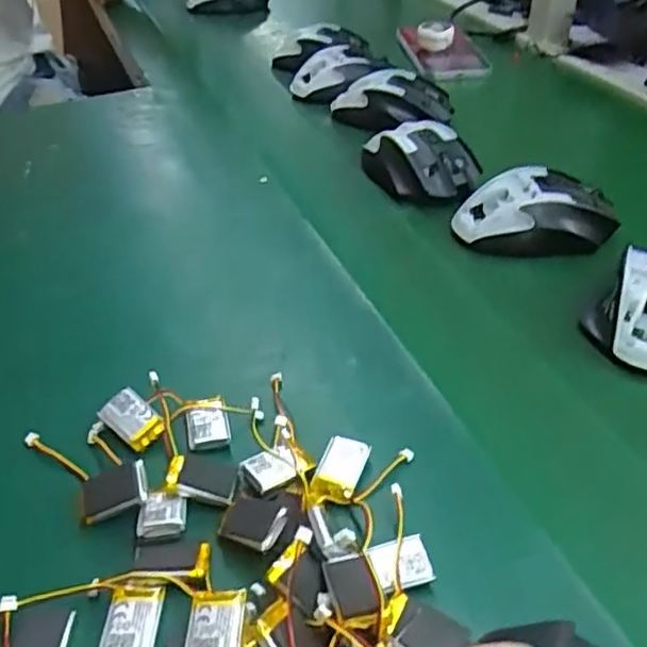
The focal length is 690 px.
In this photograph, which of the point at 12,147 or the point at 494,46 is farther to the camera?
the point at 494,46

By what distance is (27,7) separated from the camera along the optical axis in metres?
1.059

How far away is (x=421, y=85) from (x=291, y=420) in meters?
0.427

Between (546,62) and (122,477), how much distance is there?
745 mm

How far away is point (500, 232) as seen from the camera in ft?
1.575

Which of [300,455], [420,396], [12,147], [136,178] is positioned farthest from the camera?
[12,147]

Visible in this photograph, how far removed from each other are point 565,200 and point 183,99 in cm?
41.5

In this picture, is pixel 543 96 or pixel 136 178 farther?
pixel 543 96

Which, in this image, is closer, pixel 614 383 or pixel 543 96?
pixel 614 383

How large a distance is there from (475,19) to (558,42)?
0.177 metres

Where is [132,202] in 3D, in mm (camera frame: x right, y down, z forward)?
(-148, -93, 533)

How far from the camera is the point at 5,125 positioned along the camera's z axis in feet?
2.167

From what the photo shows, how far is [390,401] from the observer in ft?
1.191

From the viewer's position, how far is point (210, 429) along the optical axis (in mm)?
347

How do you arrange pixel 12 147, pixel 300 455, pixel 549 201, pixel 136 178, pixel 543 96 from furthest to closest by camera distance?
pixel 543 96 > pixel 12 147 > pixel 136 178 > pixel 549 201 > pixel 300 455

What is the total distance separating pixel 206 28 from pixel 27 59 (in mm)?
291

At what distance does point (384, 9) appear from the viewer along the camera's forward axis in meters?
1.172

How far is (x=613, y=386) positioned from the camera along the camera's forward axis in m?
0.396

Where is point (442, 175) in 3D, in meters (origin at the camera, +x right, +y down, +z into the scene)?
(0.093, -0.116, 0.539)

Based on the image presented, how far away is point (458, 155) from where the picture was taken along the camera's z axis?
549 mm

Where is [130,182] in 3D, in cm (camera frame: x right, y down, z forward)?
(-16.0, -11.7, 57.3)

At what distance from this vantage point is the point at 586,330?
1.373ft

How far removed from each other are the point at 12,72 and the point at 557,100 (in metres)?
0.808
